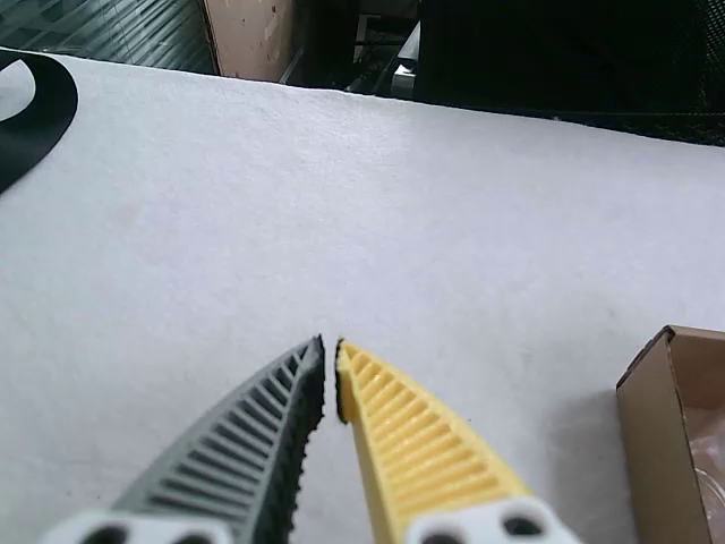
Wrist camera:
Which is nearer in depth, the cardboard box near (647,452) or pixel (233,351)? cardboard box near (647,452)
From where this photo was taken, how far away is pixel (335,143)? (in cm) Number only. 38.1
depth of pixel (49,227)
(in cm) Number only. 30.9
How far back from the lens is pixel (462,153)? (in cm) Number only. 37.9
